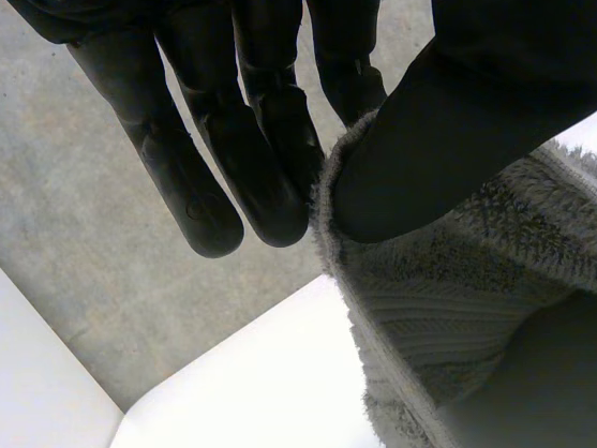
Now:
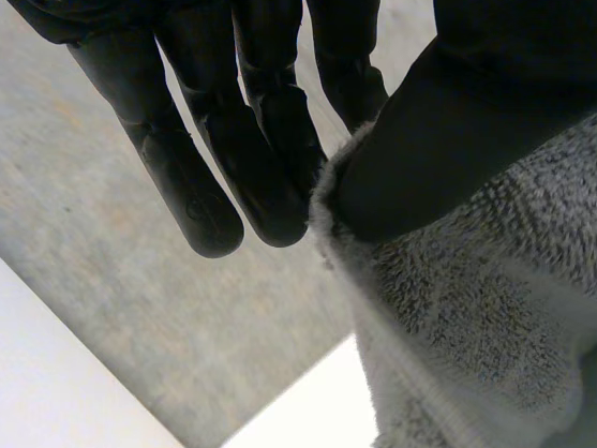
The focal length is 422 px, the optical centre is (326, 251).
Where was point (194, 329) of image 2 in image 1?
[128, 260]
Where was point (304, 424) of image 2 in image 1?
[237, 373]
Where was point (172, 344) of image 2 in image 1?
[100, 274]
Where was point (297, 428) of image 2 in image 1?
[228, 376]
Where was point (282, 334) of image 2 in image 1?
[227, 278]
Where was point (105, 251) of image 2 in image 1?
[31, 157]
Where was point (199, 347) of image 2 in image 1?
[132, 281]
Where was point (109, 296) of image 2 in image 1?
[32, 210]
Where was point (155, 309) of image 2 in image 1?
[85, 231]
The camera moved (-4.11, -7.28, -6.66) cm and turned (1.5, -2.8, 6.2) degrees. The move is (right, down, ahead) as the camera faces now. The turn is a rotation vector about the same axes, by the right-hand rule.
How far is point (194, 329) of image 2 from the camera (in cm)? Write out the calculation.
Match in image 1: (128, 260)
Lens distortion: small
With the camera's turn undone = (128, 260) rotated by (-1.5, 2.8, -6.2) degrees = (155, 291)
Shift in x = 155 - 194 = -39 px
Pixels from centre = 155 - 326 = -171 px
Depth = (focal length · move right - pixels from centre · move ahead) / shift = (422 · (-4.11) - (-171) · (-6.66)) / (-39) = (-1734.42 - 1138.86) / (-39) = -2873.28 / (-39) = 73.7 cm
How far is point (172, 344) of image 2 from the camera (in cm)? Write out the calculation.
Match in image 1: (100, 274)
Lens distortion: small
With the camera's turn undone = (100, 274) rotated by (-1.5, 2.8, -6.2) degrees = (130, 307)
Shift in x = 130 - 172 = -42 px
Pixels from centre = 130 - 326 = -196 px
Depth = (focal length · move right - pixels from centre · move ahead) / shift = (422 · (-4.11) - (-196) · (-6.66)) / (-42) = (-1734.42 - 1305.36) / (-42) = -3039.78 / (-42) = 72.4 cm
